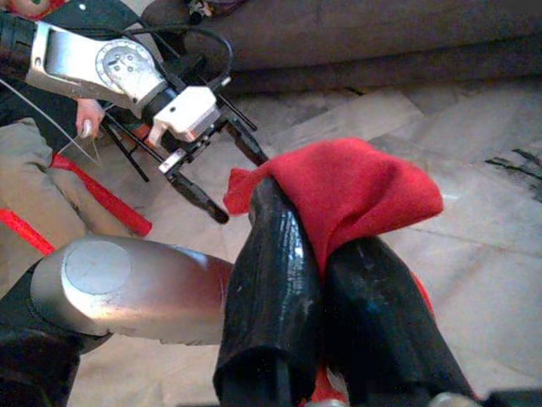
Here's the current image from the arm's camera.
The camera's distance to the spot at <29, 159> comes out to 100.5 cm.
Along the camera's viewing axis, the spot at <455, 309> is 79.3 cm out.
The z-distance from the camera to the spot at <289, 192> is 7.2 cm.
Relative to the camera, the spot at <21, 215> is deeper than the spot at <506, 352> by 31.4 cm.
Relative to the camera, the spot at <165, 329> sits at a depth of 30.5 cm.
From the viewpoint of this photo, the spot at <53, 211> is 102.8 cm away.
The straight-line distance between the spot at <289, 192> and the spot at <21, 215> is 120.9 cm.
